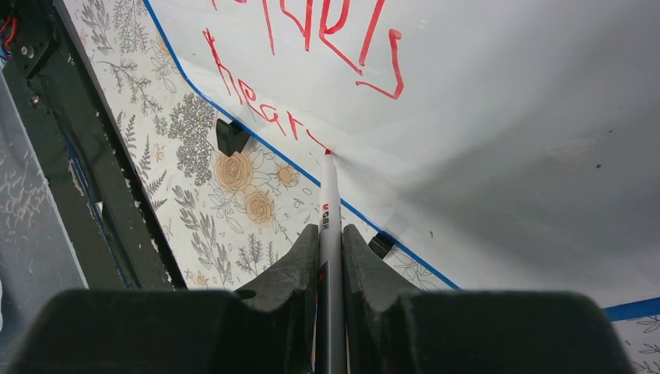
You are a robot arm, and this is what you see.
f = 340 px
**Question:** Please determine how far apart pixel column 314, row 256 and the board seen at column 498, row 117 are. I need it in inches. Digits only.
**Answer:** 2.8

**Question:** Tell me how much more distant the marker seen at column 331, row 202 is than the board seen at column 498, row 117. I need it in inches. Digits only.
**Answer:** 2.1

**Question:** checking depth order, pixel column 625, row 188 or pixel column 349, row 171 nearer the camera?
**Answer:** pixel column 625, row 188

